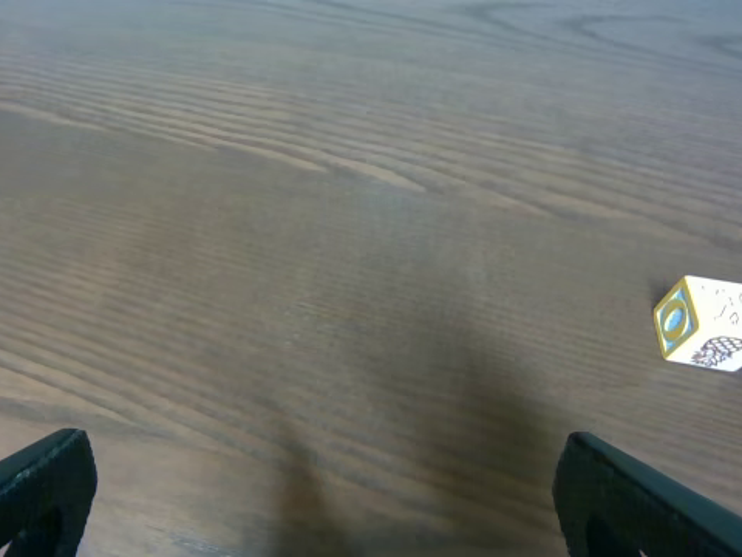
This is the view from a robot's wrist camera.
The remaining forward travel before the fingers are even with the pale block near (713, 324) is 11.0 cm.
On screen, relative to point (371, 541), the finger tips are higher.
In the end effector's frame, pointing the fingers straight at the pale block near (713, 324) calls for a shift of 16.6 cm to the right and 3.7 cm down.
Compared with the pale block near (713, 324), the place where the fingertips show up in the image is lower.
